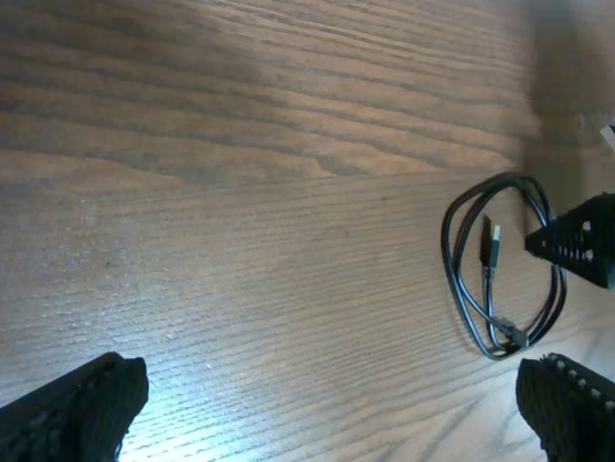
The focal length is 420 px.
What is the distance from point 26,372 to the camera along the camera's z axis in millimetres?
179

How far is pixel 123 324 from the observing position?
19.7 centimetres

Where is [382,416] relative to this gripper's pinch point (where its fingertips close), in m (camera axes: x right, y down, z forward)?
(0.044, 0.088, 0.174)

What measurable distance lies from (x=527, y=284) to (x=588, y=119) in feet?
0.649

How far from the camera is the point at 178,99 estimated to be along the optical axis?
211 mm

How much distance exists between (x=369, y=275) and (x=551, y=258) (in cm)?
16.7

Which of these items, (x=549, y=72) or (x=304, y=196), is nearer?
(x=304, y=196)

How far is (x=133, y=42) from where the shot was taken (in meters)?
0.201

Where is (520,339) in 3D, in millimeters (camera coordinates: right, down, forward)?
(180, 91, 339)

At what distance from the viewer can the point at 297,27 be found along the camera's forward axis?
245 millimetres

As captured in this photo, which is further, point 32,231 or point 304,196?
point 304,196

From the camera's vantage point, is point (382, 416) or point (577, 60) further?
point (577, 60)

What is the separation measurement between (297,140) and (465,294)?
0.173 metres

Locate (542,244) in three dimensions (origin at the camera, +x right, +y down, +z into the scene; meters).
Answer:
(0.193, 0.011, 0.329)

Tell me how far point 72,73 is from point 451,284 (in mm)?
262

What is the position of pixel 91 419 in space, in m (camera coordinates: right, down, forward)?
(-0.042, 0.036, 0.083)

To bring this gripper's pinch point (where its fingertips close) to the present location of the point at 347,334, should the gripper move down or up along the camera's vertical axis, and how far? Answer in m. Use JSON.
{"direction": "down", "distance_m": 0.030}

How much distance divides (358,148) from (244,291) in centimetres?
11.4

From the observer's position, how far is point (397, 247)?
27.9 centimetres

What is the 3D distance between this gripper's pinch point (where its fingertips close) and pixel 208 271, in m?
0.134

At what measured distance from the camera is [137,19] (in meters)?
0.202

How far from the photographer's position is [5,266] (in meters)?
0.176

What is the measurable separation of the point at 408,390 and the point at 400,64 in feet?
0.735

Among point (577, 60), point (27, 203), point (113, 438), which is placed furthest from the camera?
point (577, 60)

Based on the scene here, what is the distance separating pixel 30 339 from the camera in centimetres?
17.9

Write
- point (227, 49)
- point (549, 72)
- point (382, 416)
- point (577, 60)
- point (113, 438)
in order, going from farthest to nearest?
point (577, 60), point (549, 72), point (382, 416), point (227, 49), point (113, 438)

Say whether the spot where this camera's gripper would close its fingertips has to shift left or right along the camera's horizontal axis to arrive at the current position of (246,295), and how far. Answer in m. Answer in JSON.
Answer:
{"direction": "left", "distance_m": 0.038}
